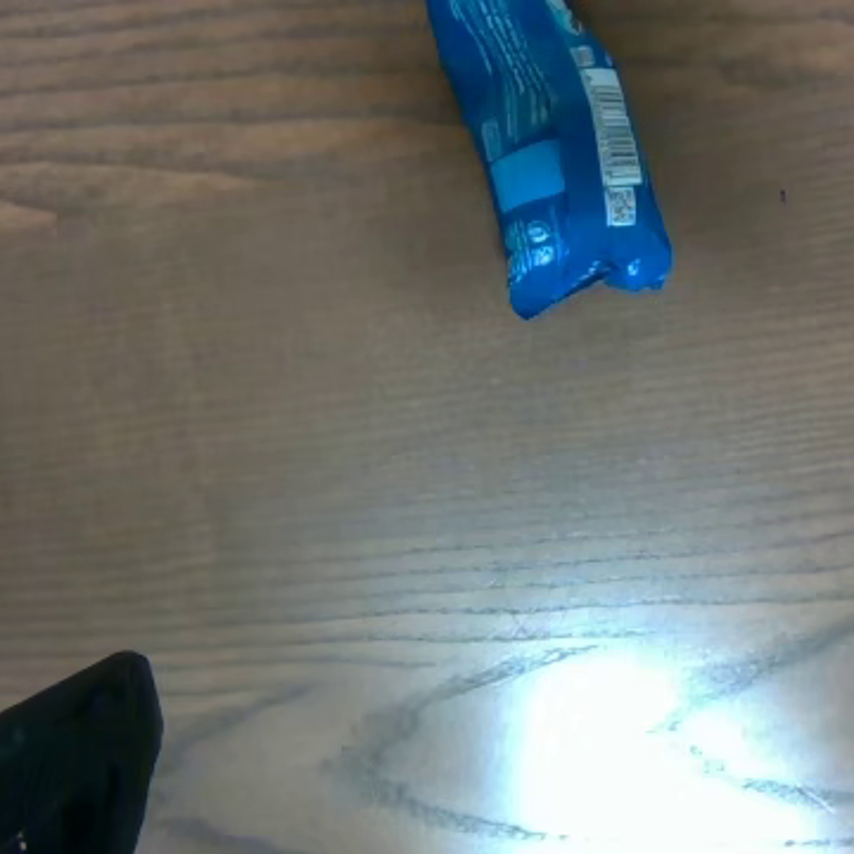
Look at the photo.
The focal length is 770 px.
The barcode at (603, 93) sits 195 millimeters from the gripper's fingertips.
Along the gripper's pointing direction, the blue packet at (530, 69) lies ahead of the fingertips by 186 millimeters.
In the wrist camera view, aligning the jaws with the blue packet at (530, 69) takes a move of 4 millimeters right and 68 millimeters up.
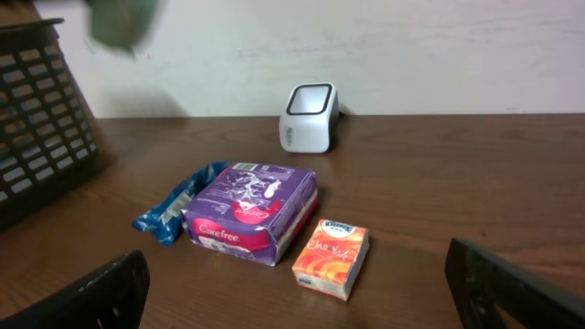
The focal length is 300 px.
The barcode at (240, 165) sits 311 millimeters from the gripper's fingertips.
Along the gripper's pointing direction, the blue packet at (159, 220) lies ahead of the fingertips by 232 millimeters.
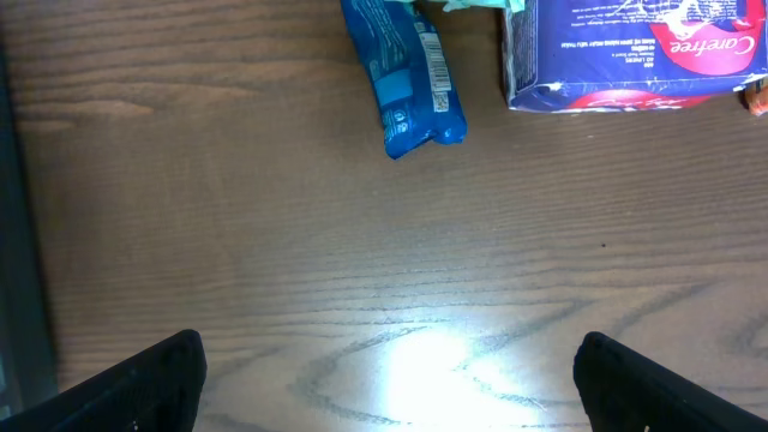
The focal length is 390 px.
The purple box at (604, 54) sits 202 millimeters from the gripper's fingertips.
Along the gripper's pointing direction, the barcode at (430, 42) lies ahead of the fingertips by 184 millimeters.
